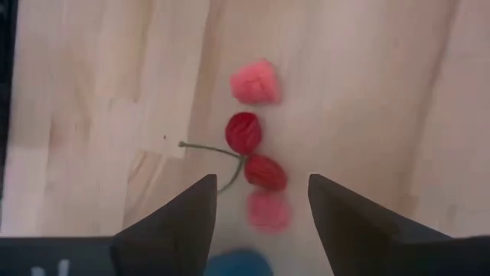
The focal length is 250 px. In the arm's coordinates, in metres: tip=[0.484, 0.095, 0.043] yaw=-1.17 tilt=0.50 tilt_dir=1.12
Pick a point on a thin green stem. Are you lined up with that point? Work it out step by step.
Thin green stem: at (182, 145)
Where the gripper would land: (283, 171)
Offset right in the image ~ -0.073 m
Offset up in the image ~ 0.015 m
Image right, in the arm's axes = (cos(yaw), sin(yaw)) = (cos(-1.17), sin(-1.17)) = (0.390, -0.921)
Image up, in the arm's axes = (-sin(yaw), cos(yaw)) = (0.921, 0.390)
Move = offset right * image right + offset up * image up = -0.073 * (0.390, -0.921) + 0.015 * (0.921, 0.390) = (-0.015, 0.073) m
New position = tip + move = (0.484, 0.095) + (-0.015, 0.073) = (0.469, 0.168) m
Length of the move = sqrt((-0.015)**2 + 0.073**2) = 0.075 m
Lined up (within 0.02 m)? 0.075 >= 0.02, so no
